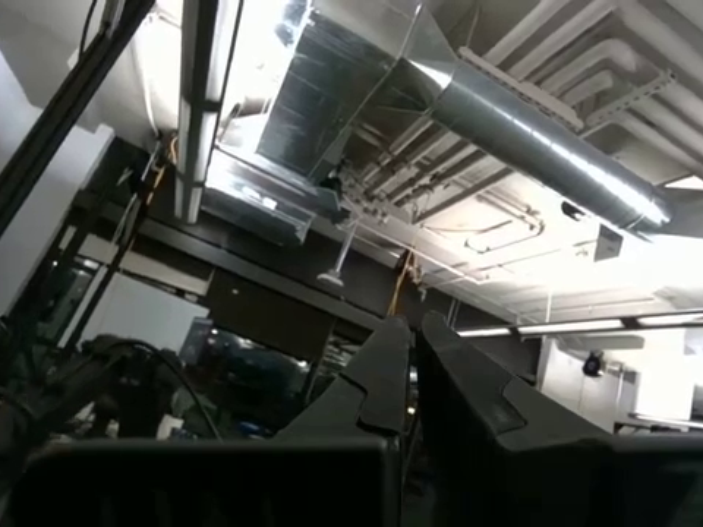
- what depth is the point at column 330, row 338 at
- about 176.3in
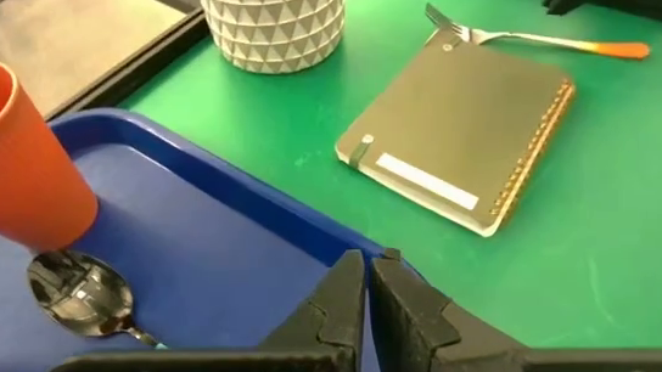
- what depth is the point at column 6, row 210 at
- about 8.9in
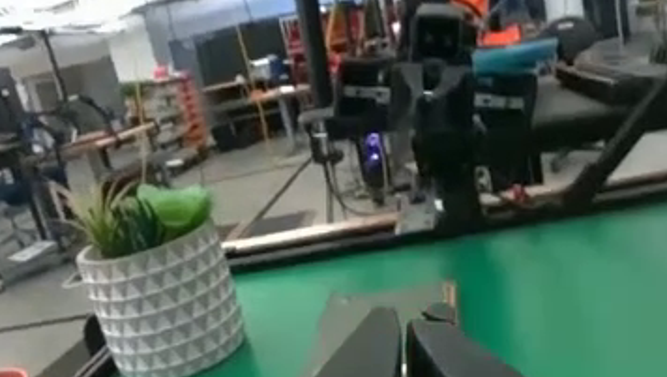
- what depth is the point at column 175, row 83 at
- about 198.2in
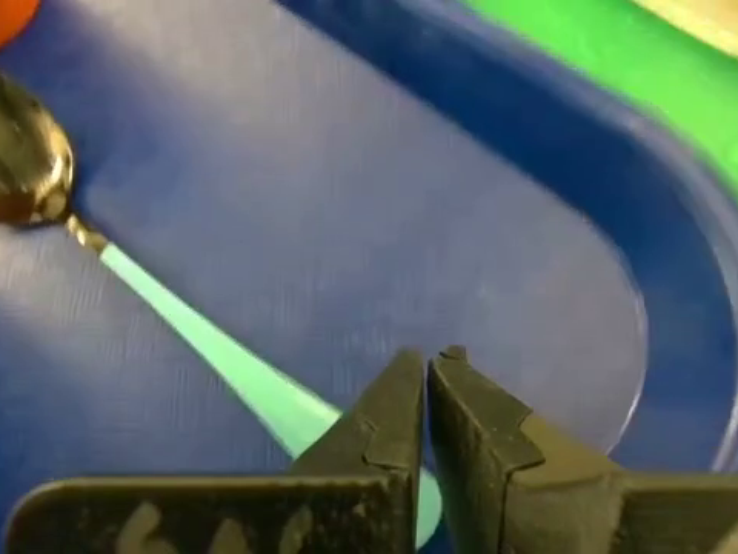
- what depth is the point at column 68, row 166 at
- about 6.0in
